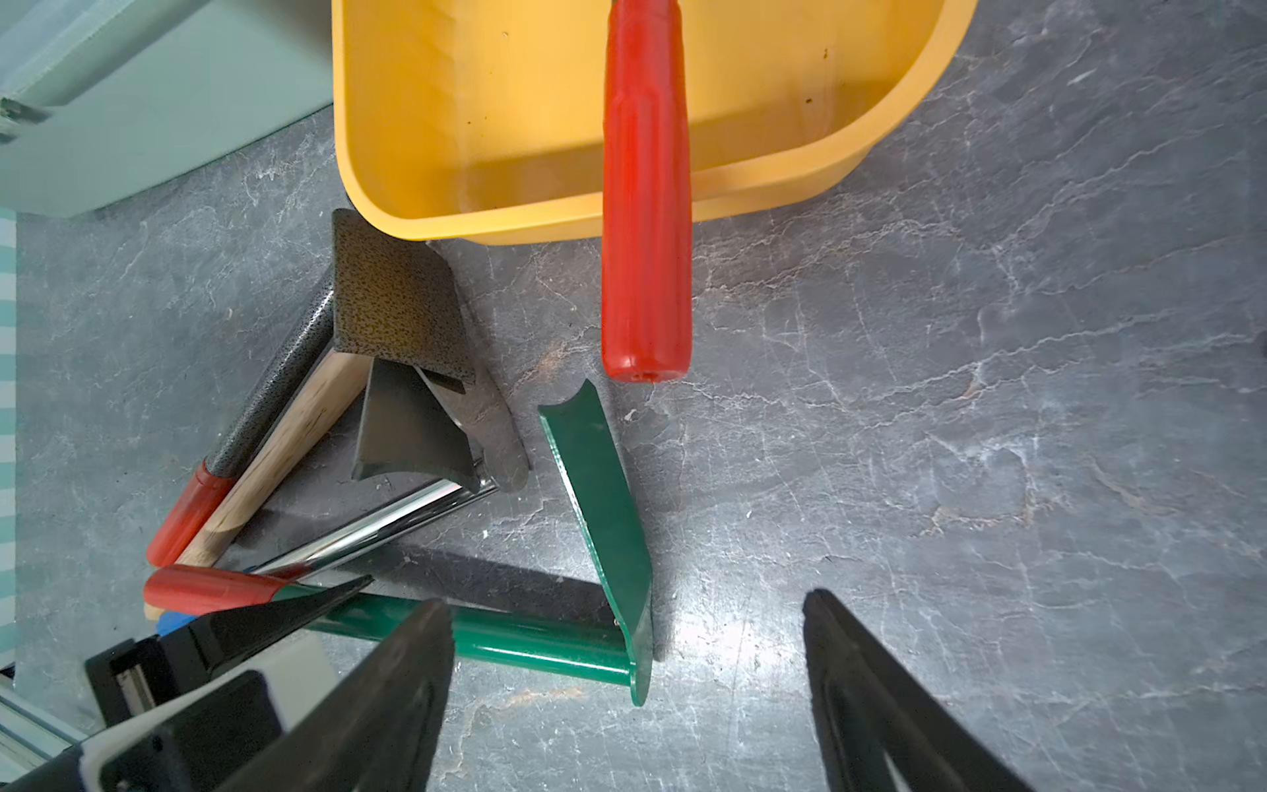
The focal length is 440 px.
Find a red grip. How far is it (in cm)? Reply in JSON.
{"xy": [644, 205], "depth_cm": 12.5}
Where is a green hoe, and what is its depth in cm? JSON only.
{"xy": [602, 507], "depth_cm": 20.3}
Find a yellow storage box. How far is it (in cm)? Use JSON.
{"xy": [480, 103], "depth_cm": 25.7}
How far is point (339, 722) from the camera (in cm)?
6.4
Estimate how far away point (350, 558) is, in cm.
28.2
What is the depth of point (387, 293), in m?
0.220
